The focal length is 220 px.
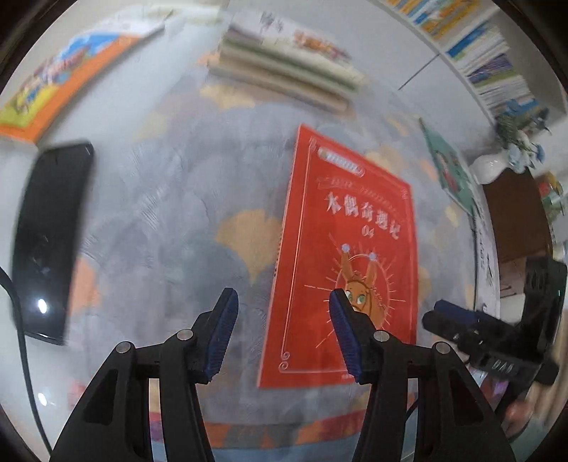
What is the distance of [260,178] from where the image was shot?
16.5cm

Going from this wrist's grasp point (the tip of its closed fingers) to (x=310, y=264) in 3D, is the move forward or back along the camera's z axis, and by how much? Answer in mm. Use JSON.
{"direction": "forward", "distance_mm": 26}

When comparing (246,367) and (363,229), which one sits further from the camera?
(363,229)

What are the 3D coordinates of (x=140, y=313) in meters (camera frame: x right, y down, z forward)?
(-0.086, 0.046, 0.107)

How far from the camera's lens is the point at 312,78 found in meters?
0.177

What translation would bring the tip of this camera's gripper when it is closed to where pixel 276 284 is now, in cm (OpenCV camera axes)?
(-0.3, -0.4, 1.2)

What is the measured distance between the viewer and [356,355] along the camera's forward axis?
0.236 feet

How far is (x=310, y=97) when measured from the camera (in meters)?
0.199

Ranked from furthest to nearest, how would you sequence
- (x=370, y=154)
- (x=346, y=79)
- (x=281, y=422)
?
(x=370, y=154) → (x=346, y=79) → (x=281, y=422)

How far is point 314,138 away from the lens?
0.643 feet

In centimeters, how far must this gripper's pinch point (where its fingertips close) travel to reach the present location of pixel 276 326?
2.4

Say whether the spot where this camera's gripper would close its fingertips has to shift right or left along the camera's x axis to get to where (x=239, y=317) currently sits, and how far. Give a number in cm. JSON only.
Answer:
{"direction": "left", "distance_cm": 2.7}

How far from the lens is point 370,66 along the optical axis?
37.1cm

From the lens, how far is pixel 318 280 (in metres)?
0.156

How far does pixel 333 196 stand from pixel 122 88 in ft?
0.797

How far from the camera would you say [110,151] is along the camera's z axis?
124 mm

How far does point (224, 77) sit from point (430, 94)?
53.5 cm

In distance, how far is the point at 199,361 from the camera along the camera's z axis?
66mm

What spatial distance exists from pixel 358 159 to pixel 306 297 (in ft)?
0.513

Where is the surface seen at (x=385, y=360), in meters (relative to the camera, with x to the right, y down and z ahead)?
(0.036, 0.043, 0.062)

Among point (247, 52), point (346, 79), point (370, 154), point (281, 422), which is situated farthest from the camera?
point (370, 154)

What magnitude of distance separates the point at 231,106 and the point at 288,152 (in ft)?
0.237

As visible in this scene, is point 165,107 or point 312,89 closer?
point 165,107

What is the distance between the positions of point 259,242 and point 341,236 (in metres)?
0.069

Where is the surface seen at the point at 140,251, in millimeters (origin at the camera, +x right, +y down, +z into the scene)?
(-89, 9, 118)

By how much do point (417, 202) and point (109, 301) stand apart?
0.338 meters

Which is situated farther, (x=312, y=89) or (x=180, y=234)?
(x=312, y=89)
